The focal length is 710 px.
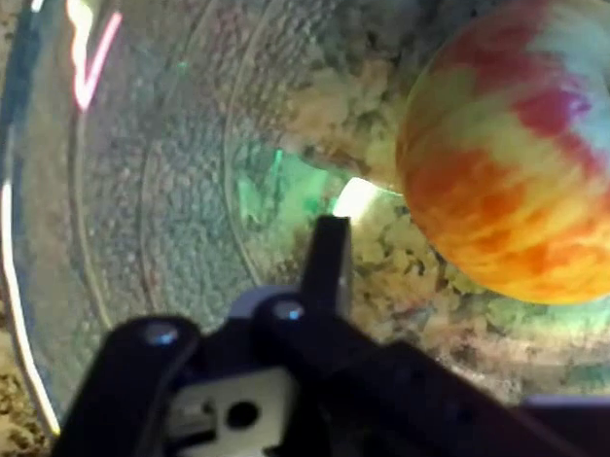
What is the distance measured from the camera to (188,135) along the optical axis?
193 millimetres

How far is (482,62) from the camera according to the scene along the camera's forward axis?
160 millimetres

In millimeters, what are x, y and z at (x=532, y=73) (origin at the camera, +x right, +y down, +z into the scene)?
(50, -35, 152)

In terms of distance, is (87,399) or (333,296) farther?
(333,296)

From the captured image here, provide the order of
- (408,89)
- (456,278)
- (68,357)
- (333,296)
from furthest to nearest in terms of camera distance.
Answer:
(456,278) → (408,89) → (68,357) → (333,296)

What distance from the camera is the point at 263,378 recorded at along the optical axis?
116 mm

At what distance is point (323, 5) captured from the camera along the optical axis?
0.223m

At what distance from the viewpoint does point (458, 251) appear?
0.568 feet

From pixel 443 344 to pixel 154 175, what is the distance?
13.5 centimetres

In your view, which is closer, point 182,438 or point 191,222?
point 182,438

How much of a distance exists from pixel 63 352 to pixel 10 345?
0.138m

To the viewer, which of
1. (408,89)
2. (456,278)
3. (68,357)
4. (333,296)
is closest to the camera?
(333,296)

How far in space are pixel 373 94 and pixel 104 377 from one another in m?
0.156

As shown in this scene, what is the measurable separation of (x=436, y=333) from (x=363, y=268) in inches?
1.52

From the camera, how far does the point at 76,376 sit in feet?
0.589

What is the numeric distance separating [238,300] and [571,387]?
140 millimetres

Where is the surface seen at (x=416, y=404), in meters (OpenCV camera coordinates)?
(0.014, 0.021, 0.087)

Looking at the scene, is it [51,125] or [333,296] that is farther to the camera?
[51,125]

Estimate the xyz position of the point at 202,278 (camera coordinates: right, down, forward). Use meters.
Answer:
(-0.029, 0.014, 0.215)

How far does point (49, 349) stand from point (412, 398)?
11.0 cm

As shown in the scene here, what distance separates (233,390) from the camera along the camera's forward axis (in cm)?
11.7

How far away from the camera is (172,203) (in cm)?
19.8

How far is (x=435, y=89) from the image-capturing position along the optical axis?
16.9 cm
